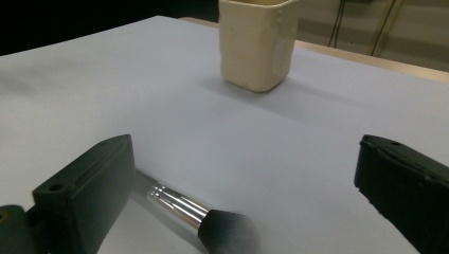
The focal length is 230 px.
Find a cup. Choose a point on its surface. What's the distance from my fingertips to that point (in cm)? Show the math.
Where the fingertips would meet: pixel (242, 140), depth: about 11.2 cm
Cup: pixel (257, 42), depth: about 26.1 cm
Ahead = object depth - fingertip depth = 26.1 - 11.2 = 14.9 cm
Right of the fingertips: about 2.9 cm
Down from the fingertips: about -10.2 cm
Distance = sqrt(ahead^2 + right^2 + down^2) = sqrt(14.9^2 + 2.9^2 + (-10.2)^2) = 18.3 cm
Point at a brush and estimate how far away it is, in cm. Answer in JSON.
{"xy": [180, 203], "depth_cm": 17.6}
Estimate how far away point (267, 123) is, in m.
0.262
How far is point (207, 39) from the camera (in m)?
0.482
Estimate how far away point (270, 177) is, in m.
0.202
